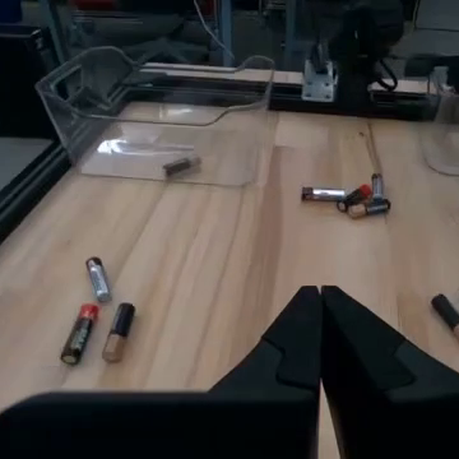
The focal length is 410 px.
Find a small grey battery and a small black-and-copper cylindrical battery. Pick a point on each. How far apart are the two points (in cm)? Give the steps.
Small grey battery: at (94, 267), depth ~ 36.8 cm
Small black-and-copper cylindrical battery: at (124, 319), depth ~ 32.5 cm
Offset across the image ~ 5.7 cm
Depth offset = 36.8 - 32.5 = 4.3 cm
Distance = sqrt(offset across the image**2 + depth offset**2) = sqrt(5.7**2 + 4.3**2) = 7.1 cm
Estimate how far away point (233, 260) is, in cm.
39.8
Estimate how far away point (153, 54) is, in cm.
312.7
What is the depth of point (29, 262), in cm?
38.5
